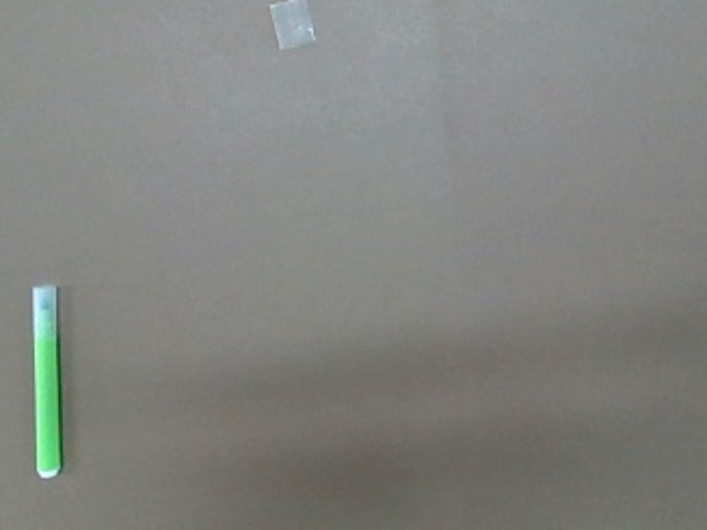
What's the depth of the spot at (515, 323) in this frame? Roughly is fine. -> 555 millimeters.
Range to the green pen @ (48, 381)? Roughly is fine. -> 569 millimeters.
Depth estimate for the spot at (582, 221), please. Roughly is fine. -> 546 millimeters.
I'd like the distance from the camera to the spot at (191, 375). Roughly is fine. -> 569 millimeters.
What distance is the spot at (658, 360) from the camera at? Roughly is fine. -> 554 millimeters.
